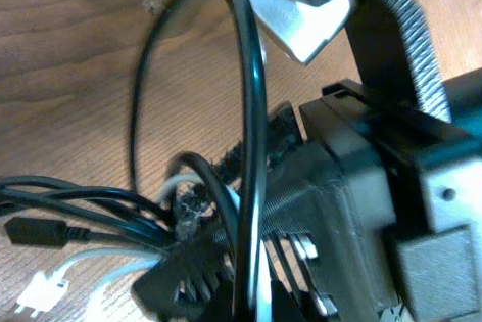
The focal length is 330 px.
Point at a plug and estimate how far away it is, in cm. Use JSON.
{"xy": [44, 291], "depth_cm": 20.6}
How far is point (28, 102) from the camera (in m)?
0.21
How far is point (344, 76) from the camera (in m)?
0.50
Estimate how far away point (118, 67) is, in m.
0.26
